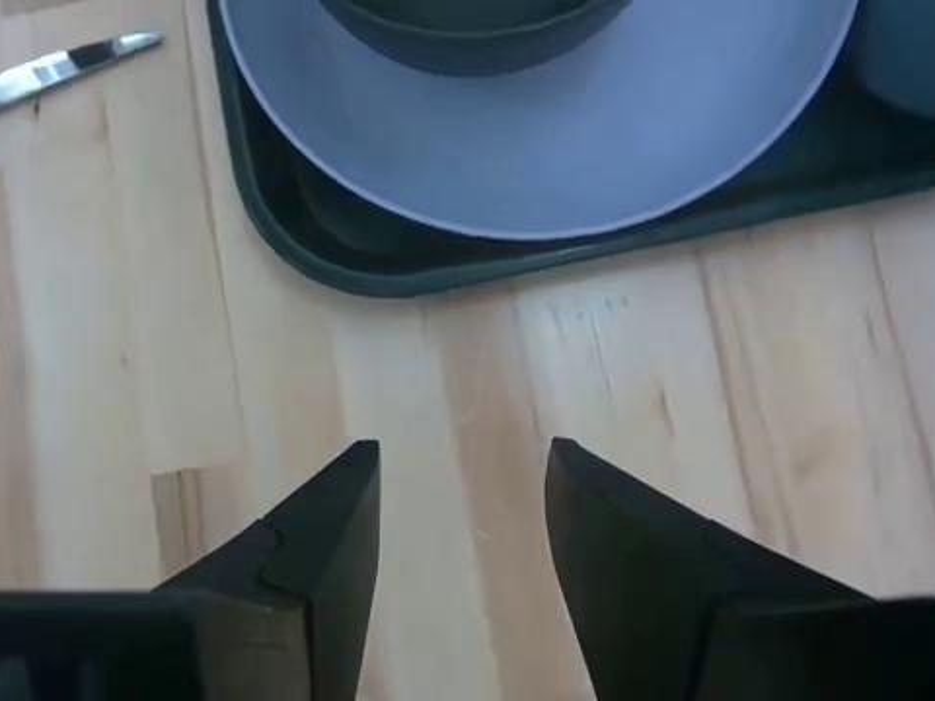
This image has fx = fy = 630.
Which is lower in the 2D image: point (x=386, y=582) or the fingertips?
Point (x=386, y=582) is lower in the 2D image.
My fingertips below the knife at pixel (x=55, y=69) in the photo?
Yes.
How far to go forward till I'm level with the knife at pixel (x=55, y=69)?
Something like 9 in.
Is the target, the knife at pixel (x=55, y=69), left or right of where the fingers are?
From what I can see, left.
